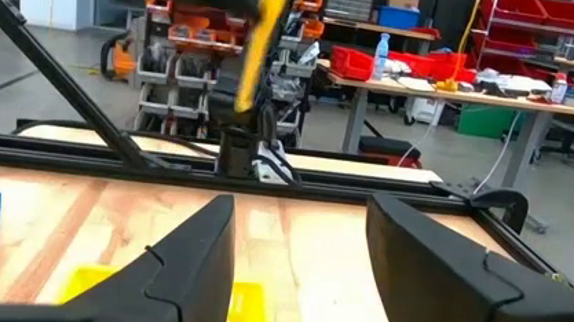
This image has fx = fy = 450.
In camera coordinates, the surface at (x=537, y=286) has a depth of 0.065 metres.
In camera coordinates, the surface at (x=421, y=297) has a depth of 0.080 metres.
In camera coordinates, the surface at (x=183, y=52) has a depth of 2.157 metres.
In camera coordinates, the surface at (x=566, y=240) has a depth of 2.662 metres.
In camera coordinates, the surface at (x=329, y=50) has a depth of 2.444 metres.
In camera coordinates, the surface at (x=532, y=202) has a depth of 3.131 metres.
